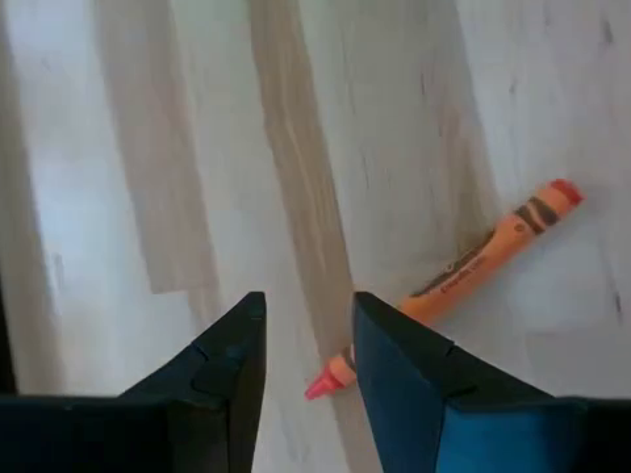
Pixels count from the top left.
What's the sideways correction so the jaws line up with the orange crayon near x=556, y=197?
It's 61 millimetres to the right.

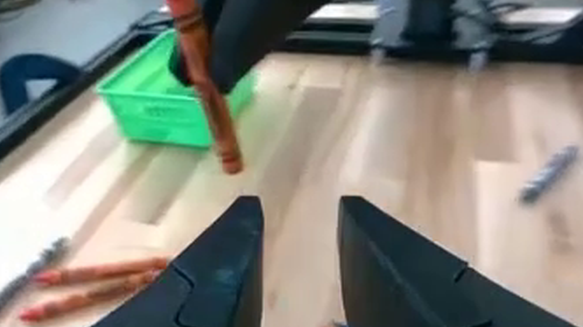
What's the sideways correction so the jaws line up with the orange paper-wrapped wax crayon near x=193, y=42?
It's 28 millimetres to the left.

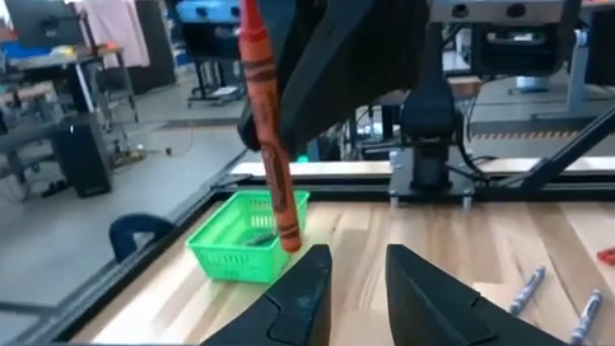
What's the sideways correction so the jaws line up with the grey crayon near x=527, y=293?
It's 194 millimetres to the right.

